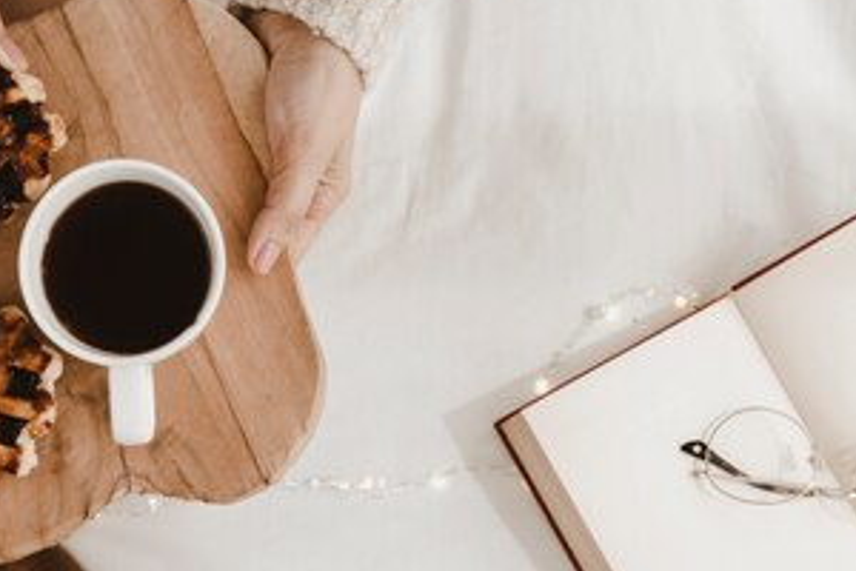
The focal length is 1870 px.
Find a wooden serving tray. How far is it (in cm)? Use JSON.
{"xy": [204, 389], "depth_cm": 77.0}
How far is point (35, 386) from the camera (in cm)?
74.1
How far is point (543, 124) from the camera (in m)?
0.92
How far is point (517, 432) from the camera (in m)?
0.89
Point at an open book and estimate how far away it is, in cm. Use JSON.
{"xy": [840, 389], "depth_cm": 87.7}
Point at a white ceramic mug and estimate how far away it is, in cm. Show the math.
Position in the image: (118, 364)
Edges: (104, 161), (132, 443)
Size in the image = √((132 − 104)² + (443 − 161)²) = 283 px
True size ≈ 11.0 cm
Distance from the camera = focal length × true size / size in the image = 1870 × 11.0 / 283 = 72.7 cm
